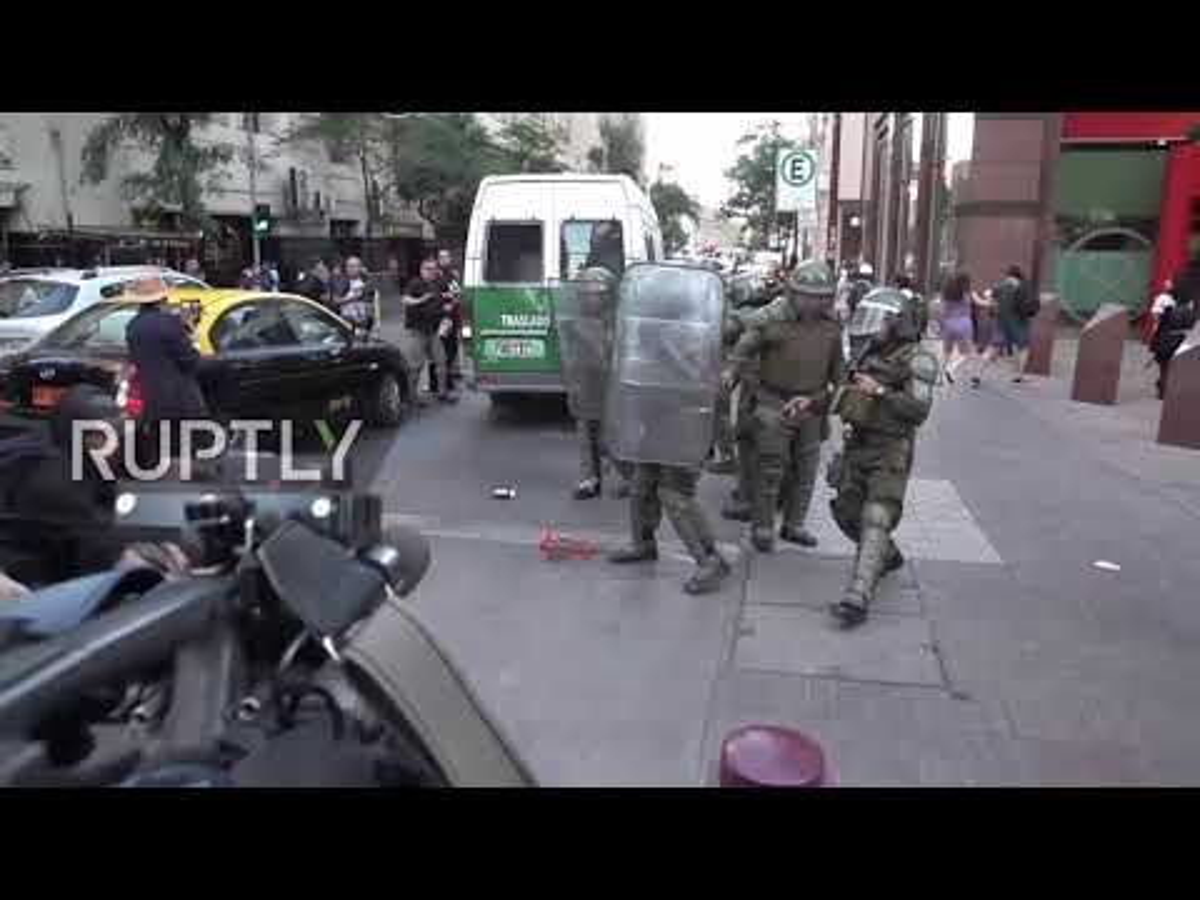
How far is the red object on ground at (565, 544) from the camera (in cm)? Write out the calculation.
Edges: (540, 536), (598, 554)
Real size ≈ 37.6 cm
Size in the image = √((598 − 540)² + (554 − 536)²) = 61 px
Focal length ≈ 970 px
Distance = focal length × real size ÷ size in the image = 970 × 37.6 ÷ 61 = 597.9 cm
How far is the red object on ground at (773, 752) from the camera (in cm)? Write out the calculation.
Edges: (719, 755), (825, 756)
Real size ≈ 22.6 cm
Size in the image = √((825 − 719)² + (756 − 755)²) = 106 px
Distance = focal length × real size ÷ size in the image = 970 × 22.6 ÷ 106 = 206.8 cm
